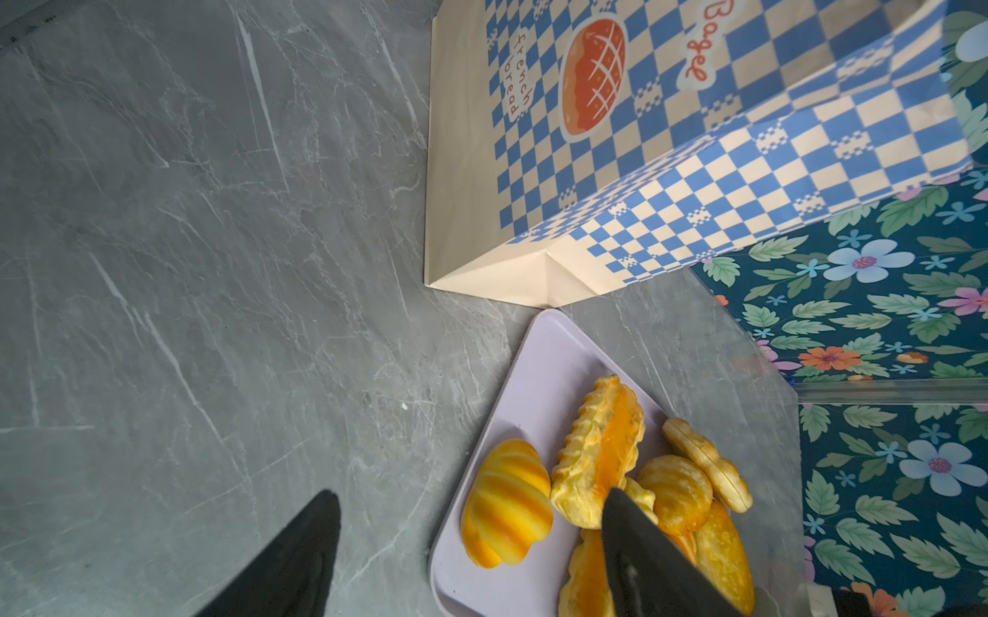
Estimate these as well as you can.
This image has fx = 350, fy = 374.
Question: If the gripper had to move its fingertip point to the smooth yellow bun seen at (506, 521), what x, y, z displacement in centimetres along the camera axes (x right, y down, z forward) would that be?
Answer: (2.3, 9.4, 15.8)

Question: What is the 3D position of the fake bread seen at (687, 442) relative to the camera, given as x, y, z in centimetres with axes x right, y down, z forward?
Answer: (25.4, 14.7, 41.0)

